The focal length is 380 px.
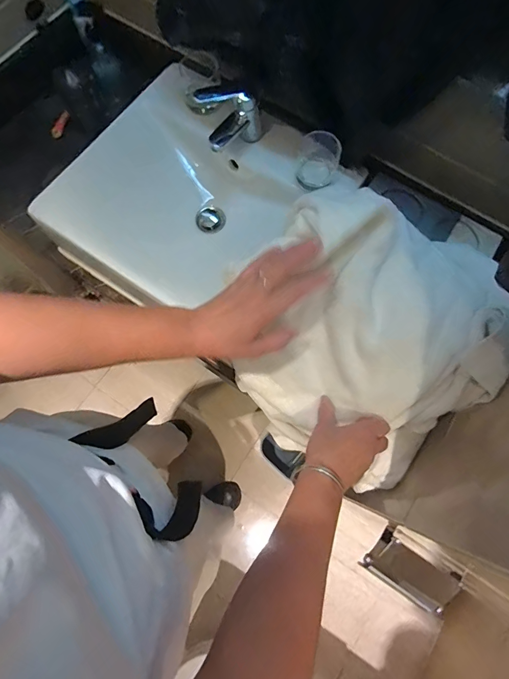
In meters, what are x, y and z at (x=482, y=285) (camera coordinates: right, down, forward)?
(0.295, -0.070, 0.487)

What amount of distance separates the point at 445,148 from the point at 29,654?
0.772 meters

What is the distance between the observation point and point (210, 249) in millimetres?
977

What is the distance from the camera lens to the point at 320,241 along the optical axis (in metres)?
0.406

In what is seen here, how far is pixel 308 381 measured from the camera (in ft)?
1.751

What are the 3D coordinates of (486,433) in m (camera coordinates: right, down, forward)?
(0.289, 0.116, 0.468)

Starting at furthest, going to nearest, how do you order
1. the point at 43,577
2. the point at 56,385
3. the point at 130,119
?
the point at 56,385 → the point at 130,119 → the point at 43,577

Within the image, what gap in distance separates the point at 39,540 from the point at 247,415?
1.134 metres

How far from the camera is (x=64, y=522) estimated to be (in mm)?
241

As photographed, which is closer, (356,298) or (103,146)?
(356,298)

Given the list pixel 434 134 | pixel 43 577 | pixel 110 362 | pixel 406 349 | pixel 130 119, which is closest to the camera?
pixel 43 577

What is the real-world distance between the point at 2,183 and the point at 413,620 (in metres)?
1.585

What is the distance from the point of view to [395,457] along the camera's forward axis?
53.8 cm

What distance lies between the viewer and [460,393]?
1.567ft

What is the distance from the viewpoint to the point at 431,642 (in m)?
1.072

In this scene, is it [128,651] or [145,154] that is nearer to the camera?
[128,651]

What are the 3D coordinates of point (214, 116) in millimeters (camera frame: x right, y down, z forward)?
(-77, -432, 730)

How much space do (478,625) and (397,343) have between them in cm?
103.6

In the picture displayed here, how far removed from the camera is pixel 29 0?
2.456 ft

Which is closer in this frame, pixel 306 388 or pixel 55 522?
pixel 55 522

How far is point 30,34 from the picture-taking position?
0.789 meters

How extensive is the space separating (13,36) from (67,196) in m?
0.368

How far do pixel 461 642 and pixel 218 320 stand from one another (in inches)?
47.26
